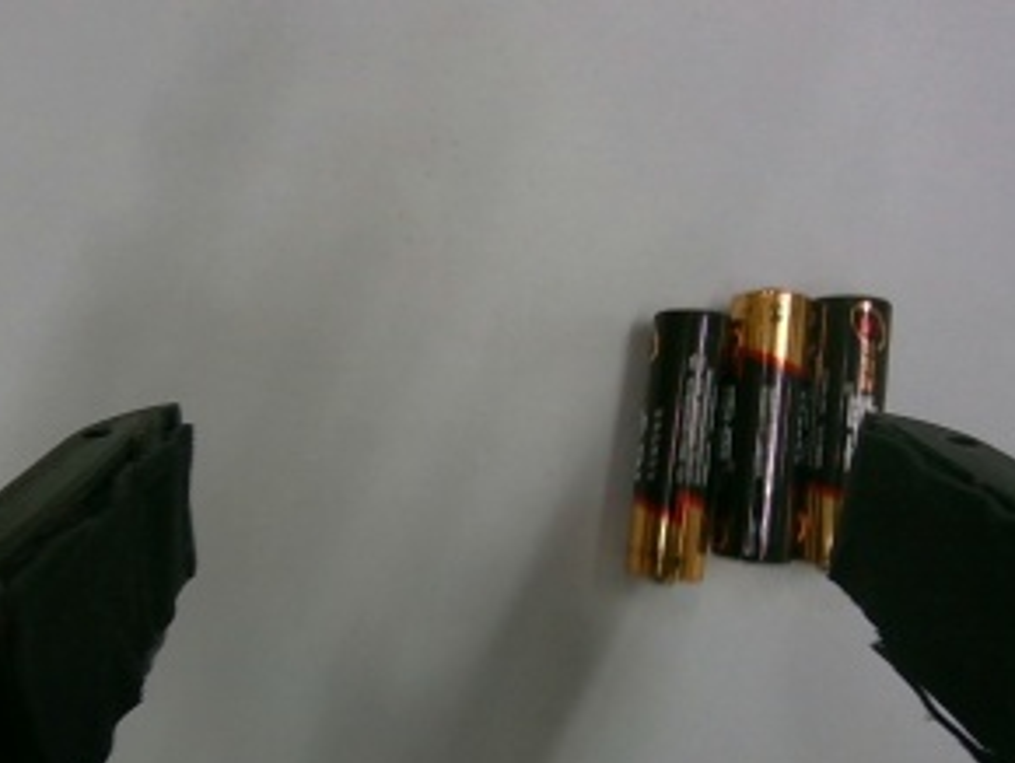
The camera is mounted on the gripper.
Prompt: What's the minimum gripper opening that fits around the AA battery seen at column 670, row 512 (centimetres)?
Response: 1.2 cm

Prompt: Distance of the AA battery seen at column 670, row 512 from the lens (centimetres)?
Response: 13.8 cm

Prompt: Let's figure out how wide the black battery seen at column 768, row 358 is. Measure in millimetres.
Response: 14 mm

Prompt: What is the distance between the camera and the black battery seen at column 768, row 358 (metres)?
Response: 0.134 m

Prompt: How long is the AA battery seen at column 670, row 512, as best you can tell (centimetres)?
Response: 4.9 cm

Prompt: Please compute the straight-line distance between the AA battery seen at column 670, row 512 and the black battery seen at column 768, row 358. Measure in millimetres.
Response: 32 mm

